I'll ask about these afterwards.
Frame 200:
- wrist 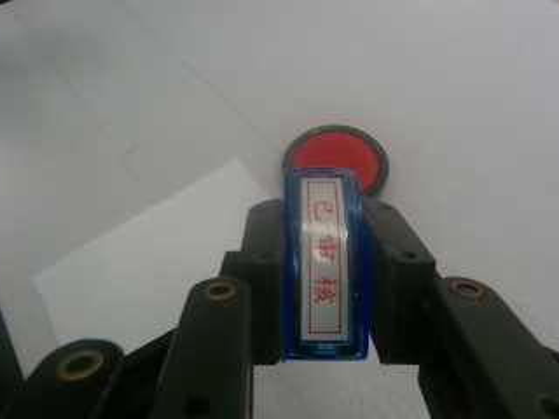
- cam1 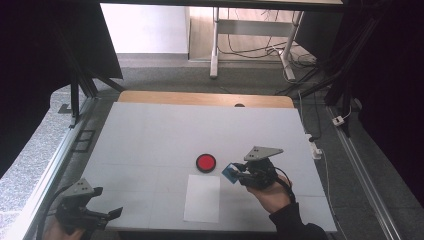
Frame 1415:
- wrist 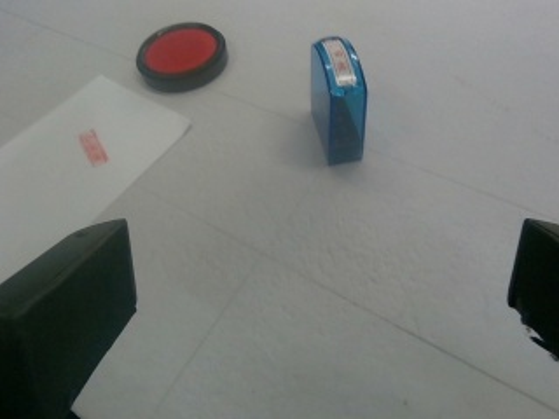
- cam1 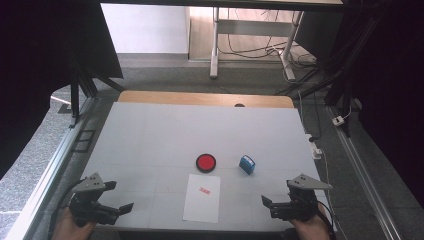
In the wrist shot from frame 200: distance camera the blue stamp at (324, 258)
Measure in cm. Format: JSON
{"answer_cm": 8.9}
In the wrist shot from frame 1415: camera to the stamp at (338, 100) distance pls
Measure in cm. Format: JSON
{"answer_cm": 18.8}
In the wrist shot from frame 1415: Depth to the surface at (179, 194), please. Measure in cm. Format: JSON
{"answer_cm": 23.2}
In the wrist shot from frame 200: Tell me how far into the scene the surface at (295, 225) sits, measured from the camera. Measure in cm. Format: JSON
{"answer_cm": 9.2}
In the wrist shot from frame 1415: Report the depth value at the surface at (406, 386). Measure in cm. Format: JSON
{"answer_cm": 16.4}
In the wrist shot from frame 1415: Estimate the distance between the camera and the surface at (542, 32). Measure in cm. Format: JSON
{"answer_cm": 27.6}
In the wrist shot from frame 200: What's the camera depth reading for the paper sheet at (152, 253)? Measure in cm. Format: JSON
{"answer_cm": 23.8}
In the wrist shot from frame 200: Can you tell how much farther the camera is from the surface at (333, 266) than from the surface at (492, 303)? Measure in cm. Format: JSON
{"answer_cm": 2.2}
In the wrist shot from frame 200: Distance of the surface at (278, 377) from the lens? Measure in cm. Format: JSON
{"answer_cm": 19.4}
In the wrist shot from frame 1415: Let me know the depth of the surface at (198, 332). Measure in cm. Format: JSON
{"answer_cm": 18.7}
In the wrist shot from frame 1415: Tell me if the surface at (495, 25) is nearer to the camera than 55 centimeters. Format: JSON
{"answer": true}
